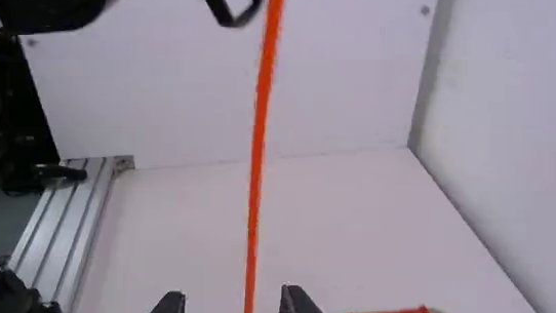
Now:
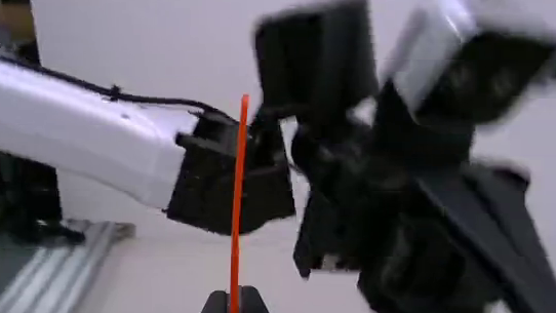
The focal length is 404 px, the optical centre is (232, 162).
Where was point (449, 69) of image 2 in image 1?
moved
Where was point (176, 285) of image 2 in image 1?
[186, 207]
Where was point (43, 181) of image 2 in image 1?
[25, 130]
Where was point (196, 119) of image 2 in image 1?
moved
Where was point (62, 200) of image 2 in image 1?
[55, 141]
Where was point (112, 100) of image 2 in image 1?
moved
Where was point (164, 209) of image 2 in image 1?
moved
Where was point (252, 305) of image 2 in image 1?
on the gripper
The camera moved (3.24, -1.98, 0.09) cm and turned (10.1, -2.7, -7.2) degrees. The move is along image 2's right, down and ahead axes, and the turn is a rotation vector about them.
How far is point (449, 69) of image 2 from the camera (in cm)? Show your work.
Same point in image 1: it moved, so can't triangulate
Depth ≈ 14.0 cm
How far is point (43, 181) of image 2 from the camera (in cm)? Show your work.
Same point in image 1: (25, 130)
Lens distortion: small
Corrected for the turn = (25, 130) rotated by (-10.1, 2.7, 7.2) degrees = (50, 177)
Parallax in x = 50 - 43 = 7 px, too small to triangulate
Depth ≈ 197.0 cm
